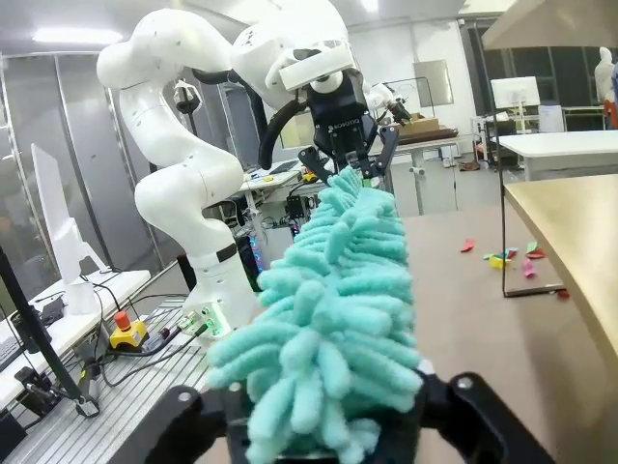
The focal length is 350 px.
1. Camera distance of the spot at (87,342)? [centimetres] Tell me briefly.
I'd estimate 71.8 centimeters.
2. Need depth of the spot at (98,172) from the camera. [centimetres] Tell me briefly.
302.1 centimeters, roughly.
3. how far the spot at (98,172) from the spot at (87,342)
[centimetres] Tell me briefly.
roughly 293.9 centimeters
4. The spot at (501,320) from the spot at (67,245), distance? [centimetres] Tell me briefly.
97.0 centimeters
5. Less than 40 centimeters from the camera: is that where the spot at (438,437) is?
yes
